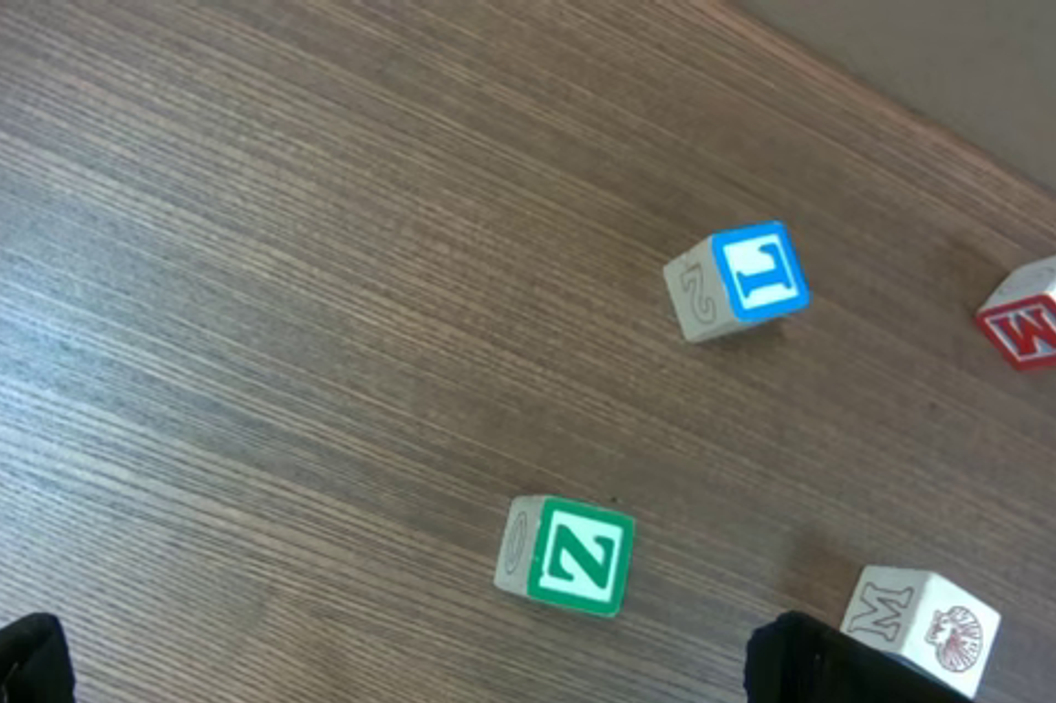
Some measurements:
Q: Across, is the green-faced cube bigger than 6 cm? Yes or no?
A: no
